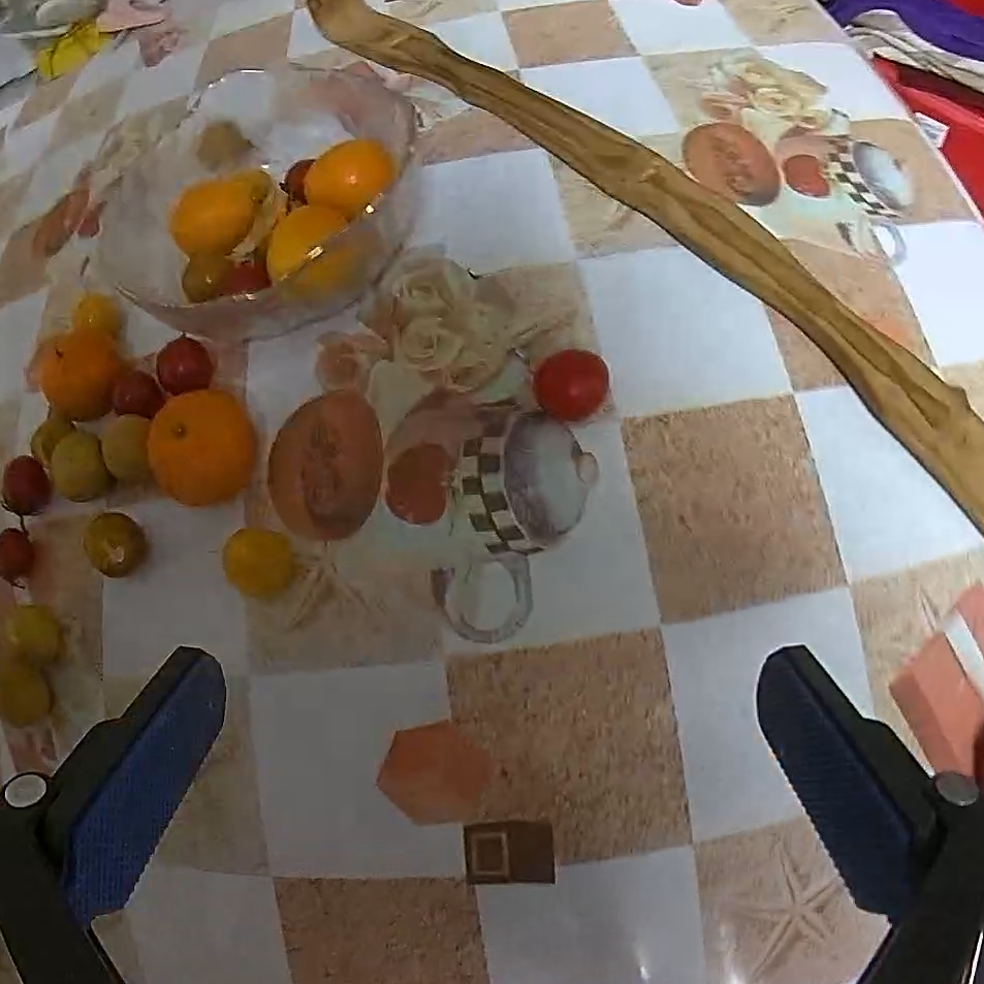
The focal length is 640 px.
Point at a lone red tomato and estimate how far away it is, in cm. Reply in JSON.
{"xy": [572, 385], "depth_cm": 18.8}
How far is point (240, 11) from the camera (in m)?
0.334
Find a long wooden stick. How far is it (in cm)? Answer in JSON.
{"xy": [711, 213], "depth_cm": 21.1}
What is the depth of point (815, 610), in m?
0.170
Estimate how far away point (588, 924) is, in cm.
14.7
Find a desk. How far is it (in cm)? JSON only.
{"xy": [711, 347], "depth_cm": 20.3}
